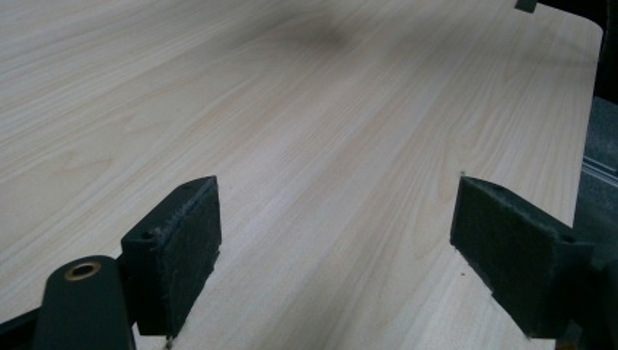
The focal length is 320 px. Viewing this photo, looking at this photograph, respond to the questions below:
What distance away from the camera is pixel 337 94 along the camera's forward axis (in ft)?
0.78

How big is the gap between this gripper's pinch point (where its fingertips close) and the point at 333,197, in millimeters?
67

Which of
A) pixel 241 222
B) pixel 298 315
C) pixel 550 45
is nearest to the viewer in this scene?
pixel 298 315

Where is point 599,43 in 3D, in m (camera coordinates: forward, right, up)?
(0.326, 0.301, 0.137)

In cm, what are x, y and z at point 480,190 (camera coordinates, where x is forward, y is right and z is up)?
(8.3, 4.5, -0.4)

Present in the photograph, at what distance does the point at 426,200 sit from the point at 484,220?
10.6 cm

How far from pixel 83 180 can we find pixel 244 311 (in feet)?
0.38

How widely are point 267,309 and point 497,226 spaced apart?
0.10 m

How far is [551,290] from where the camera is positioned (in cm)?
6.4

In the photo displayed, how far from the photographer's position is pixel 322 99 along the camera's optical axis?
0.23 metres

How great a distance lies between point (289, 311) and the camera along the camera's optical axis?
14.1cm

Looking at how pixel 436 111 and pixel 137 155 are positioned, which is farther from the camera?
pixel 436 111

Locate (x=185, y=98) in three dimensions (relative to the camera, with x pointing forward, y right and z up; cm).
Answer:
(21.9, -8.5, 5.3)

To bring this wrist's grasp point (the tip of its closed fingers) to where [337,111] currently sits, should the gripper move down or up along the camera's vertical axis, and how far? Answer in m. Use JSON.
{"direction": "up", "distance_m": 0.053}

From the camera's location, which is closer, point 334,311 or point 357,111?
point 334,311

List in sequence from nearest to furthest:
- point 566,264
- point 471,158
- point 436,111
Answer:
point 566,264
point 471,158
point 436,111

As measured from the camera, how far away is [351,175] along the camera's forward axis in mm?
191

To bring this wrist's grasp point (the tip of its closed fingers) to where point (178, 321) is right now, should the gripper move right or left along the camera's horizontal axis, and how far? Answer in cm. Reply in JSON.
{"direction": "left", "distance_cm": 3.9}

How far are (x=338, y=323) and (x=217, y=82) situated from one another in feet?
0.59

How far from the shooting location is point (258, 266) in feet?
0.50

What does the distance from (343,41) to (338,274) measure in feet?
0.69

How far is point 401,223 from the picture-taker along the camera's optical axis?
0.570 feet

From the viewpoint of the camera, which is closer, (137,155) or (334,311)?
(334,311)

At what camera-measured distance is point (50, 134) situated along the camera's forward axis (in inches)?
7.41

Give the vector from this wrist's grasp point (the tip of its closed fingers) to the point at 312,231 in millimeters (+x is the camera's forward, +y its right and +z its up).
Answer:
(52, -8, -22)

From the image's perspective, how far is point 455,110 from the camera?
9.35 inches

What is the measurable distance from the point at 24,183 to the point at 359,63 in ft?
0.78
